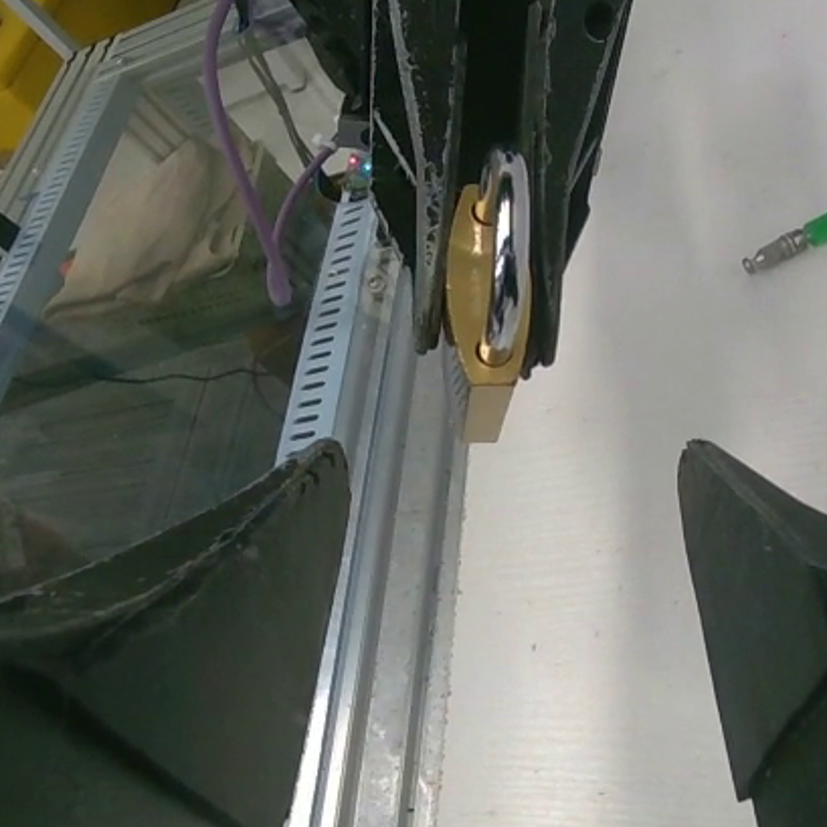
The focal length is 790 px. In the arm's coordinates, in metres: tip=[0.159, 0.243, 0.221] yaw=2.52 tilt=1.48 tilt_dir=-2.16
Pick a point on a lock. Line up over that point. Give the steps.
Lock: at (490, 286)
Where the gripper would land: (715, 678)
Error right in the picture ≈ 0.004 m
Error up in the picture ≈ 0.026 m
Picture right, in the arm's axes = (cos(yaw), sin(yaw)) = (cos(2.52), sin(2.52)) = (-0.813, 0.582)
Picture up, in the arm's axes = (-sin(yaw), cos(yaw)) = (-0.582, -0.813)
Move = error right · picture right + error up · picture up = 0.004 · (-0.813, 0.582) + 0.026 · (-0.582, -0.813) = (-0.018, -0.019) m
New position = tip + move = (0.159, 0.243) + (-0.018, -0.019) = (0.141, 0.224) m
Length of the move = √((-0.018)² + (-0.019)²) = 0.026 m
Lined up to begin with (within 0.02 m)? 0.026 ≥ 0.02, so no
